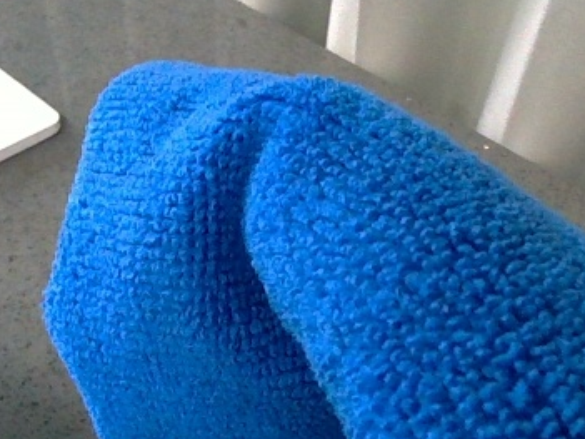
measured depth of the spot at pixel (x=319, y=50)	625 mm
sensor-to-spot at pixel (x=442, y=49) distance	579 mm
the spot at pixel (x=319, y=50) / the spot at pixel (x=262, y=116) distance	563 mm
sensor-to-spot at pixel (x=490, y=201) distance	71 mm
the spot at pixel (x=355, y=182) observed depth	73 mm
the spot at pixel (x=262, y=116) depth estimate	81 mm
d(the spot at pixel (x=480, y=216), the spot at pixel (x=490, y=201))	3 mm
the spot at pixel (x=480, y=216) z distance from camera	69 mm
